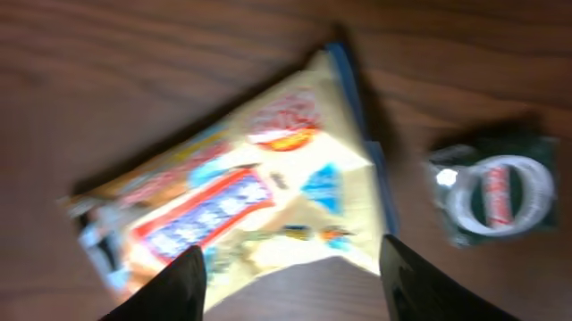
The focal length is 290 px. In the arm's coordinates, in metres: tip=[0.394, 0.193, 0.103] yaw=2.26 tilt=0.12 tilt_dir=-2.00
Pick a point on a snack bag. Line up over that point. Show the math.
Snack bag: pixel (264, 192)
Spot straight below the gripper: (290, 178)
Offset right in the image ≈ -0.015 m
Offset up in the image ≈ -0.009 m
Image right, in the arm's axes = (cos(yaw), sin(yaw)) = (cos(2.26), sin(2.26)) = (-0.636, 0.772)
Image up, in the arm's axes = (-sin(yaw), cos(yaw)) = (-0.772, -0.636)
Move = offset right × image right + offset up × image up = -0.015 × (-0.636, 0.772) + (-0.009) × (-0.772, -0.636) = (0.016, -0.006) m
Goal = tip + move = (0.394, 0.193) + (0.016, -0.006) = (0.410, 0.187) m
Length of the move = √(0.016² + (-0.006)²) = 0.017 m
Already lined up (within 0.02 m)? 0.017 < 0.02, so yes
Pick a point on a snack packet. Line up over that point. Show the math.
Snack packet: pixel (492, 165)
Spot straight below the gripper: (290, 178)
Offset right in the image ≈ 0.119 m
Offset up in the image ≈ 0.007 m
Image right, in the arm's axes = (cos(yaw), sin(yaw)) = (cos(2.26), sin(2.26)) = (-0.636, 0.772)
Image up, in the arm's axes = (-sin(yaw), cos(yaw)) = (-0.772, -0.636)
Move = offset right × image right + offset up × image up = 0.119 × (-0.636, 0.772) + 0.007 × (-0.772, -0.636) = (-0.081, 0.087) m
Goal = tip + move = (0.394, 0.193) + (-0.081, 0.087) = (0.313, 0.280) m
Length of the move = √((-0.081)² + 0.087²) = 0.119 m
Already lined up (within 0.02 m)? 0.119 ≥ 0.02, so no
